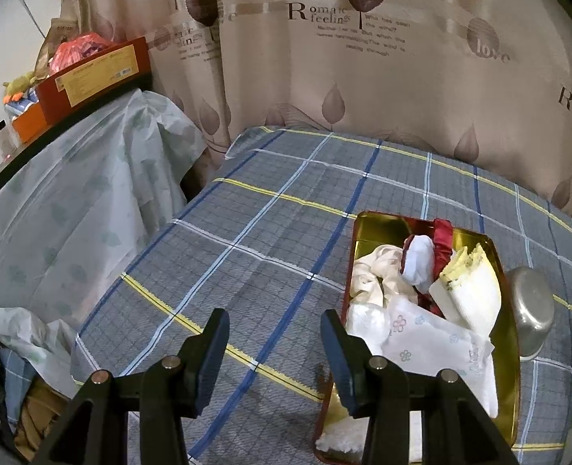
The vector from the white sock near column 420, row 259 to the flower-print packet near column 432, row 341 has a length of 6.5 cm.
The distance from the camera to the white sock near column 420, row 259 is 17.7 cm.
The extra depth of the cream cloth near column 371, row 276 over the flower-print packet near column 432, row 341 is 6.7 cm.
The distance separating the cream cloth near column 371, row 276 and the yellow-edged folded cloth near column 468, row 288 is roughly 8.9 cm.
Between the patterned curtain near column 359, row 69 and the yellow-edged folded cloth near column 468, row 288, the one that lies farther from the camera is the patterned curtain.
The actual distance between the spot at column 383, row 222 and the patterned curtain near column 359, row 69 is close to 32.1 cm.
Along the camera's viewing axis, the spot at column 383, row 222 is 25.7 cm out.
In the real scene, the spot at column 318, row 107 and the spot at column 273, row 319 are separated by 44.7 cm, point to point.
